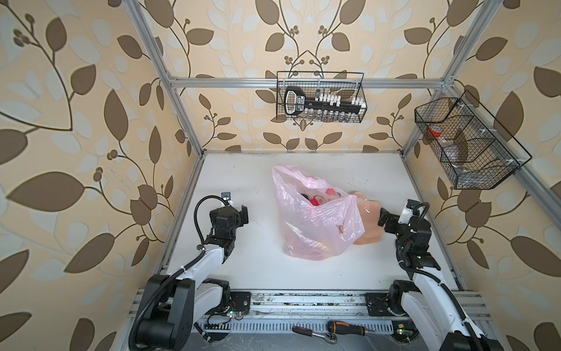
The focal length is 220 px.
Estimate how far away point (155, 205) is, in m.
0.889
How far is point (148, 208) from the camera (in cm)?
83.8
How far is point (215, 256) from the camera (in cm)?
57.9
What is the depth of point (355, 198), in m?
0.723
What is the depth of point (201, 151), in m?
1.255
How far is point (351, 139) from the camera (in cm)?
119.7
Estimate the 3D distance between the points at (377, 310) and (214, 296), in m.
0.542
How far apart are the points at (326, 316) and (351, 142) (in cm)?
84.6
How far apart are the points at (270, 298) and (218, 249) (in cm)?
31.5
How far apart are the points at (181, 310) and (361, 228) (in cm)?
54.2
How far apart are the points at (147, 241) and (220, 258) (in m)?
0.425
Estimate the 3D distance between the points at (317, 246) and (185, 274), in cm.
43.1
